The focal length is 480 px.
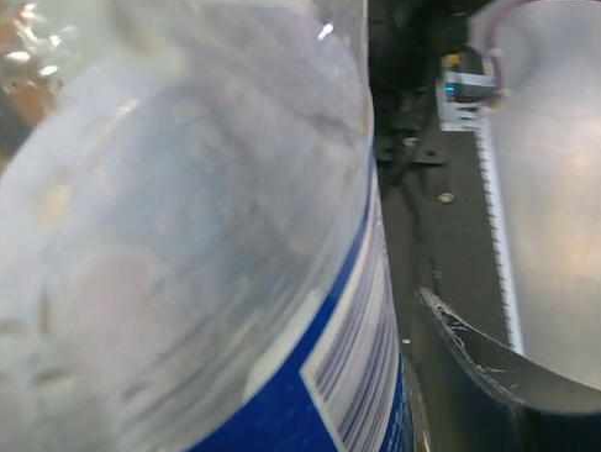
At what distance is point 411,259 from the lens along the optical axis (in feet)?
1.274

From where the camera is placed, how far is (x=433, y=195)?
1.347ft

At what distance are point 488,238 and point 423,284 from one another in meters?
0.074

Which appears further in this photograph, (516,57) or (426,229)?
(516,57)

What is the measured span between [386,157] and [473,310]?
14.7 centimetres

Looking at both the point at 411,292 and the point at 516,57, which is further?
the point at 516,57

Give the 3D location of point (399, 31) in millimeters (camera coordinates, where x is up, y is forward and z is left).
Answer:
(142, 351, -72)

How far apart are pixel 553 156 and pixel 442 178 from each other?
0.399 feet

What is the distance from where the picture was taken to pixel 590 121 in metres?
0.464

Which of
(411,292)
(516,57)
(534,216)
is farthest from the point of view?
(516,57)

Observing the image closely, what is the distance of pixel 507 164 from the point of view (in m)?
0.433

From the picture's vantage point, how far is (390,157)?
16.32 inches

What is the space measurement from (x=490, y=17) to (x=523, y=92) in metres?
0.093

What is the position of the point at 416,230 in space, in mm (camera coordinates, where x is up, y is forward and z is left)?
(-4, 398, -97)

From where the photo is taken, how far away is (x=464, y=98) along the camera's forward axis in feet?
1.488

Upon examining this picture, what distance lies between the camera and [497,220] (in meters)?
0.410

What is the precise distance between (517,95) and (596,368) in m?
0.263

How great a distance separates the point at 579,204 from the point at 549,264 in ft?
0.240

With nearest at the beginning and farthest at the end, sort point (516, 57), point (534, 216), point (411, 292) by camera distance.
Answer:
point (411, 292), point (534, 216), point (516, 57)

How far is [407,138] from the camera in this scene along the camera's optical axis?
42.3cm

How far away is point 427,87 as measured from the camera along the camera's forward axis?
436 mm

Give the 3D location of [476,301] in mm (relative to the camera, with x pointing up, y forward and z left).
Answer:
(-62, 380, -144)
